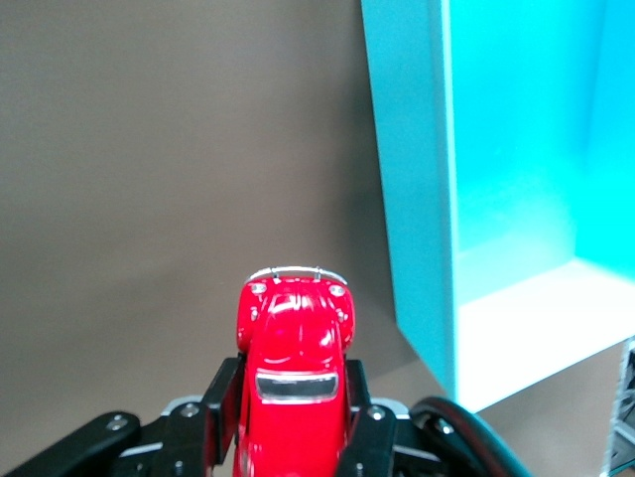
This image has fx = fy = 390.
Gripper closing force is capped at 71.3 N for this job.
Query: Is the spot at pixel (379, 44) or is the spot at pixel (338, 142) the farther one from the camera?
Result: spot at pixel (338, 142)
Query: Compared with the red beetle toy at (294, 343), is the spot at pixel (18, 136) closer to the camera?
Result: No
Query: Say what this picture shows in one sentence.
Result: A black gripper holds a shiny red toy car above a grey-brown surface, next to an open blue box with a white inner face.
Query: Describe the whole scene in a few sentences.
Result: A red toy car with silver trim is held between the black fingers of a gripper at the bottom of the view. To the right is an open bright blue box with a white inner face. The surface around them is a plain grey-brown, with a soft shadow beside the box.
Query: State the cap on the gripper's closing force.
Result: The gripper's closing force is capped at 71.3 N.
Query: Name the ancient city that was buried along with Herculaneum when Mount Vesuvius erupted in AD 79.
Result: The city was Pompeii.
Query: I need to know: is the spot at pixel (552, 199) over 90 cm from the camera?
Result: No
